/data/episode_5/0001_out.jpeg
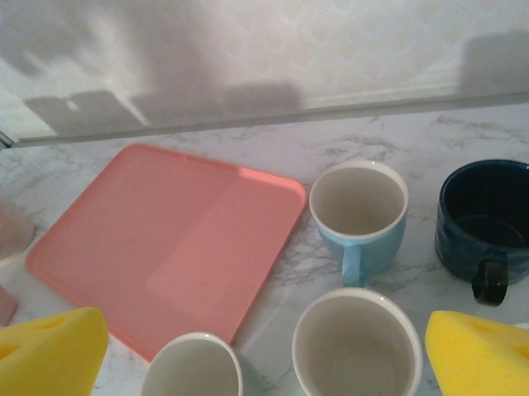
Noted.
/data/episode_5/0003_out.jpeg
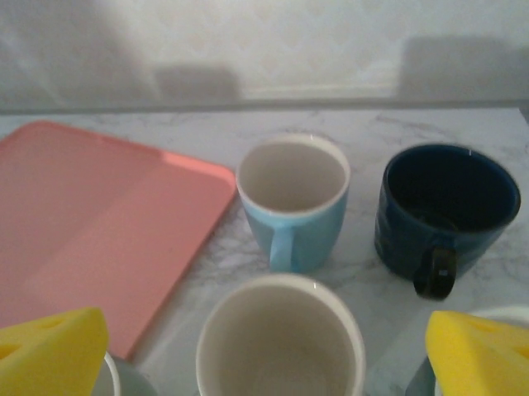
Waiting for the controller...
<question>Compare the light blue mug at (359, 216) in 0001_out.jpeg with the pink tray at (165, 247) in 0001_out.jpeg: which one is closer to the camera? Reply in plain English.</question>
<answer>It's the light blue mug.</answer>
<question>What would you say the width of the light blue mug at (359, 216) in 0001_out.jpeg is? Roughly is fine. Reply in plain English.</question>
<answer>Close to 8 cm.</answer>
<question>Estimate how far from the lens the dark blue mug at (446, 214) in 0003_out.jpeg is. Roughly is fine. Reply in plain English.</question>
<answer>30 cm.</answer>
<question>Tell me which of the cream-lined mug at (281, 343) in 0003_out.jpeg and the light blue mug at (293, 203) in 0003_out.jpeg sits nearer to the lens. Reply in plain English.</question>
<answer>The cream-lined mug, it seems.</answer>
